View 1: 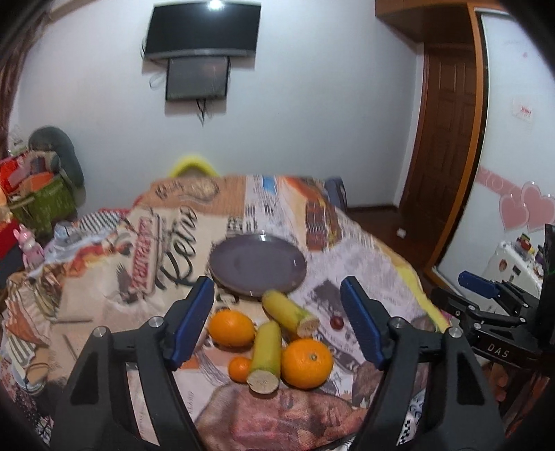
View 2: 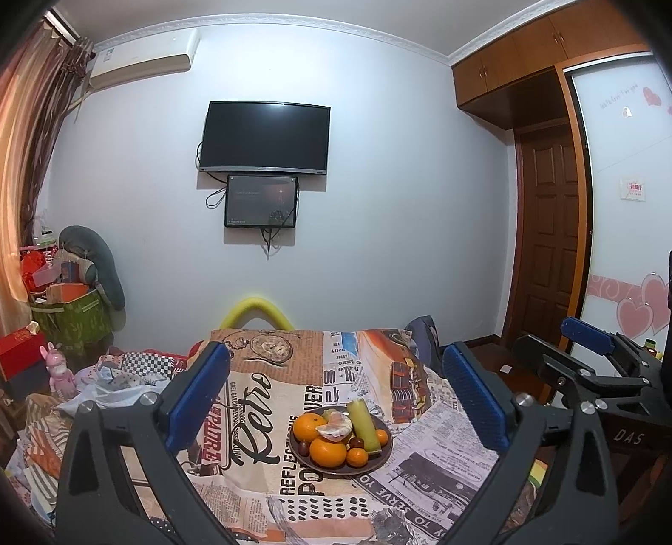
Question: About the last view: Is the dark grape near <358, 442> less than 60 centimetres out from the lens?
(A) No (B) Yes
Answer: B

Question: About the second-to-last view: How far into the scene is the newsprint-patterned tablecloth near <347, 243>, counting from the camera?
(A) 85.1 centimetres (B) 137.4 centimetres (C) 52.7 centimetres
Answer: C

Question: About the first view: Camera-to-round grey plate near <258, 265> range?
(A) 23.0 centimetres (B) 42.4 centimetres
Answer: B

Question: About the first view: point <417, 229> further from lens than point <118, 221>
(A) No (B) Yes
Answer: B

